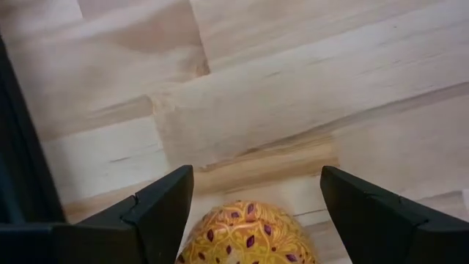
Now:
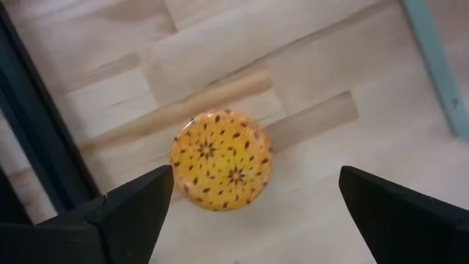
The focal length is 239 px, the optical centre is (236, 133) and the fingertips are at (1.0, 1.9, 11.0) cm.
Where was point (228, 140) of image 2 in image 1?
out of view
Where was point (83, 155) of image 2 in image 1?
[69, 218]
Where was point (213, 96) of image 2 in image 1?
[249, 169]
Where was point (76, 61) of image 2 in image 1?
[72, 98]
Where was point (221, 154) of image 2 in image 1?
out of view
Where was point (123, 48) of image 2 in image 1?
[133, 88]
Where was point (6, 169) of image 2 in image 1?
out of view
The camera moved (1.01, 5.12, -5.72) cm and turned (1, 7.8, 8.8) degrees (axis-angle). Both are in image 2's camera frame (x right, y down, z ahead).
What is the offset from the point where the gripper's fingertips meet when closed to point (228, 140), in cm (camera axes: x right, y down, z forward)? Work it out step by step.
Same point in image 1: out of view, so can't triangulate
Depth by eye ≈ 14.0 cm
Right of the camera = (x − centre x) × depth ÷ focal length = (228 − 236) × 14.0 ÷ 239 = -0.5 cm
Down from the camera = (y − centre y) × depth ÷ focal length = (140 − 133) × 14.0 ÷ 239 = 0.4 cm
Offset = (right, down, depth) − fingertips = (-0.5, 0.4, 14.0) − (1.0, 1.9, 11.0) = (-1.5, -1.5, 3.0) cm
Would closing now pinch that exact spot? no
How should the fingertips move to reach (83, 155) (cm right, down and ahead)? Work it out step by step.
Same point in image 1: (69, 218)
Lens distortion: small
With the camera's turn undone = (69, 218) rotated by (-1, -7.8, -8.8) degrees = (32, 263)
Disparity in y = 263 − 155 = 108 px
Pixels from centre = 263 − 133 = 130 px
Depth = (focal length × move down − pixels from centre × move ahead) ÷ disparity = (239 × 5.12 − 130 × (-5.72)) ÷ 108 = (1223.68 − (-743.6)) ÷ 108 = 1967.28 ÷ 108 = 18.2 cm
Right of the camera = (x − centre x) × depth ÷ focal length = (83 − 236) × 18.2 ÷ 239 = -11.7 cm
Down from the camera = (y − centre y) × depth ÷ focal length = (155 − 133) × 18.2 ÷ 239 = 1.7 cm
Offset = (right, down, depth) − fingertips = (-11.7, 1.7, 18.2) − (1.0, 1.9, 11.0) = (-12.7, -0.2, 7.2) cm
Would closing now pinch that exact spot? no
